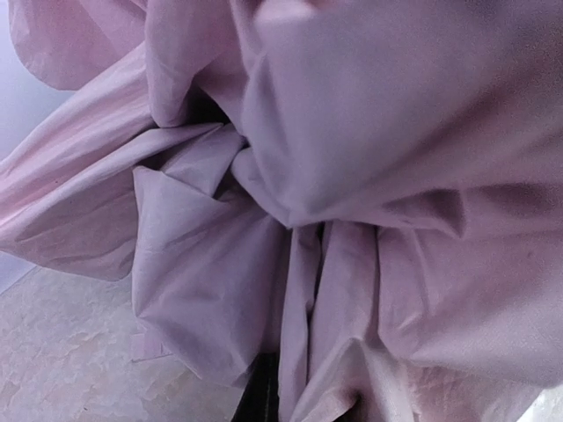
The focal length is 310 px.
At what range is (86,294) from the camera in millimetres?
310

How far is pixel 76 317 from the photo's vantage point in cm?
28.1

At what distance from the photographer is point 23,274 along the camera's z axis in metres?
0.37

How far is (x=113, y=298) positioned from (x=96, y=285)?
0.04m

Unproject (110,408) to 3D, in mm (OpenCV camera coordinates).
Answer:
(-144, 164, 195)

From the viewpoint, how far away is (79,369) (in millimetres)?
226

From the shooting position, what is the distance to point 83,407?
19.3 centimetres

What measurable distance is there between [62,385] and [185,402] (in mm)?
134

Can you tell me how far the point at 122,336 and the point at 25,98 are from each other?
1.186 ft

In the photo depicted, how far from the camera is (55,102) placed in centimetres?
35.8

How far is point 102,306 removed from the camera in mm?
295

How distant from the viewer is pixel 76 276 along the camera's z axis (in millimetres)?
340

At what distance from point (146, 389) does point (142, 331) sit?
0.06 metres

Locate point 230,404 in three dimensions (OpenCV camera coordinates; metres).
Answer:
(-0.039, 0.144, 0.198)

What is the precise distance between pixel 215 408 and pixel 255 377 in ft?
0.54

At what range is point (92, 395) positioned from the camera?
205 mm

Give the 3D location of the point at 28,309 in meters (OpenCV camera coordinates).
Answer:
(-0.330, 0.127, 0.295)
